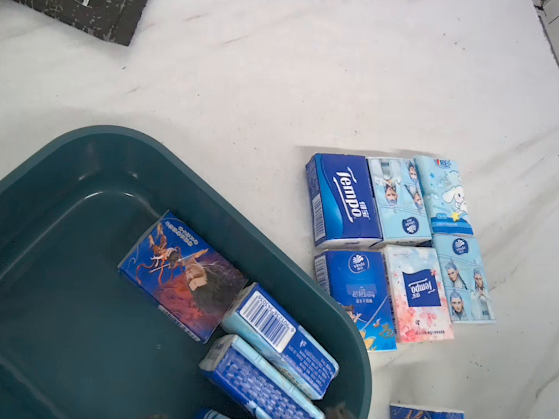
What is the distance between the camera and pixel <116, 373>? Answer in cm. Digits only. 23.6
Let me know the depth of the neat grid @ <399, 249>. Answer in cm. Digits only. 33.0
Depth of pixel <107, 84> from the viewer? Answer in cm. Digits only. 29.5
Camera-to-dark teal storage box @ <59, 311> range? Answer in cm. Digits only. 23.2
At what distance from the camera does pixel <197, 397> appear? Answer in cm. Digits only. 25.3
